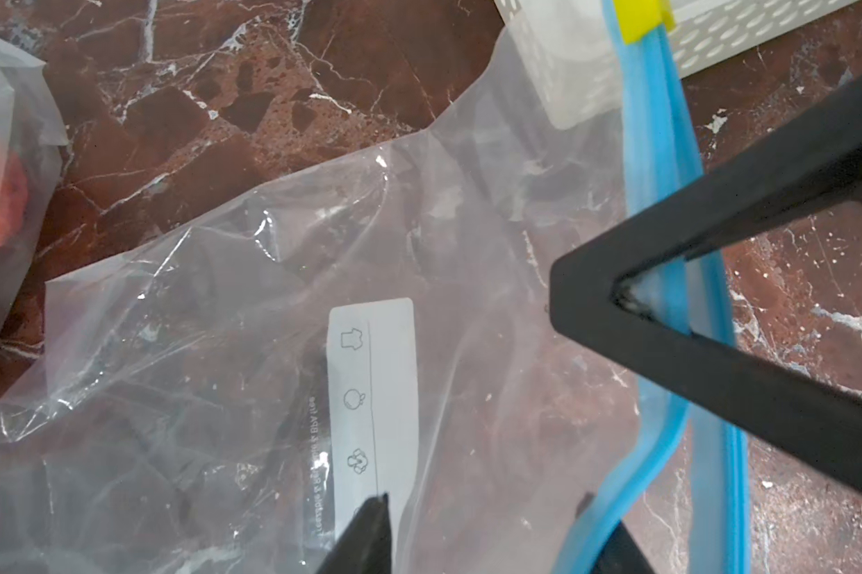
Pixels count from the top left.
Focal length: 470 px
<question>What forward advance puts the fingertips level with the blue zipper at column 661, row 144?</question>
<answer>3.7 cm</answer>
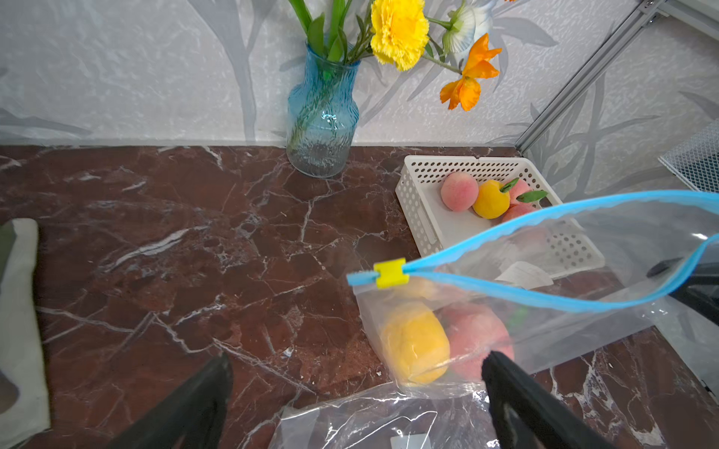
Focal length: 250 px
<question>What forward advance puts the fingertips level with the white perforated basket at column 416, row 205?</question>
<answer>35.7 cm</answer>
